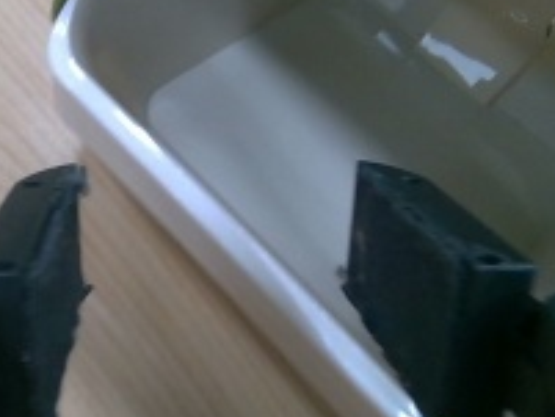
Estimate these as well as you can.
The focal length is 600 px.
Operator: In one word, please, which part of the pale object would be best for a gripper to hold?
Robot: Rim
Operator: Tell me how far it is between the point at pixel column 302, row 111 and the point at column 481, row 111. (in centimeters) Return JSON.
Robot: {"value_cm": 7.1}
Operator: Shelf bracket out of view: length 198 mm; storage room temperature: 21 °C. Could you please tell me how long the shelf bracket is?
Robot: The shelf bracket is 198 mm long.
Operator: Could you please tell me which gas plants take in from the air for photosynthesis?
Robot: Plants take in carbon dioxide for photosynthesis.
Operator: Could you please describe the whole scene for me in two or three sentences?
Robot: A pale, glossy container with rounded corners rests on a light surface with a wood grain. Two dark gripper jaws reach in from the left and right, with the container's near wall between them. Something shiny with bright reflections can be seen inside the container towards the upper right.
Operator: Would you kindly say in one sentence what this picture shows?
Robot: It shows a close view of a robot gripper's dark jaws on either side of the wall of a whitish tray on a wood-grained surface.
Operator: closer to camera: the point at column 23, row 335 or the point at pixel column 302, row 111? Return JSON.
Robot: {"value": "point at column 23, row 335"}
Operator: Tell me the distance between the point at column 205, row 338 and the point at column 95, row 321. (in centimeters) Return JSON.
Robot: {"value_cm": 3.3}
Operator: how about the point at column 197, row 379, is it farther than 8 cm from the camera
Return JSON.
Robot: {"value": true}
